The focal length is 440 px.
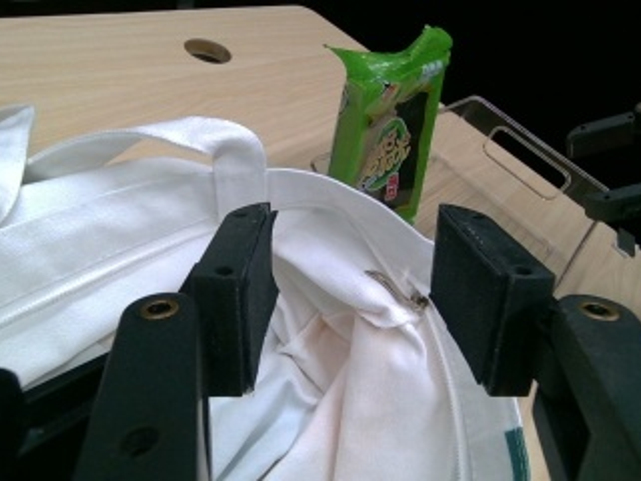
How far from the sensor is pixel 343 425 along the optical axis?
207 millimetres

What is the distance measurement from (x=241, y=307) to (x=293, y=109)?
15.43 inches

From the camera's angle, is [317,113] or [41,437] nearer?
[41,437]

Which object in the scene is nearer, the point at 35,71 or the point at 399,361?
the point at 399,361

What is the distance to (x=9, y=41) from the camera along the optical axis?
14.23 inches

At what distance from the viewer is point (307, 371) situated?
0.237m

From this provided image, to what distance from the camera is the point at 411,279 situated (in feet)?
0.708

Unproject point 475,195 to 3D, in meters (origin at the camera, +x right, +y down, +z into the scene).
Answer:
(0.163, -0.047, 0.453)

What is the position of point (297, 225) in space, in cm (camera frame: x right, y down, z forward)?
(-1.2, -0.8, 22.8)

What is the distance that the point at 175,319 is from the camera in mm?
71

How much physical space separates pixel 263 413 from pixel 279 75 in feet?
1.238

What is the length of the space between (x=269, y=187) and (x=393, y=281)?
0.078 metres

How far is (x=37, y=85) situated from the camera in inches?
13.27

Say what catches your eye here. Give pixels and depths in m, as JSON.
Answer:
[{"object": "packet", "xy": [389, 121], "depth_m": 0.267}, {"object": "small metal clasp", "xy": [393, 293], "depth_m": 0.215}]

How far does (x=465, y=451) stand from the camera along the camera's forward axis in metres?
0.176

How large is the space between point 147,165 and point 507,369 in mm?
170

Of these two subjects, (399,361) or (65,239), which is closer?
(65,239)

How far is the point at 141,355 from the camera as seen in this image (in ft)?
0.206
